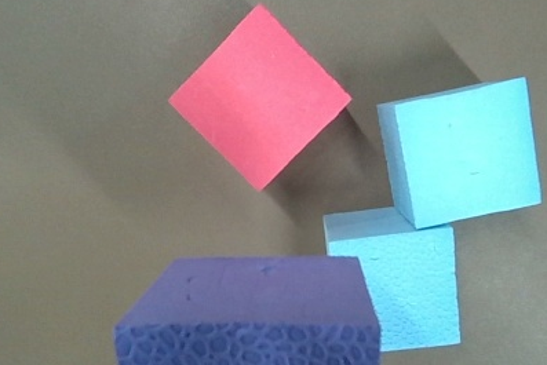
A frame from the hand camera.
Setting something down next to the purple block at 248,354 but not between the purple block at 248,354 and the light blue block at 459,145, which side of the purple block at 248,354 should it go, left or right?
left

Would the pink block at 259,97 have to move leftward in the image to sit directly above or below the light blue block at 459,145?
no

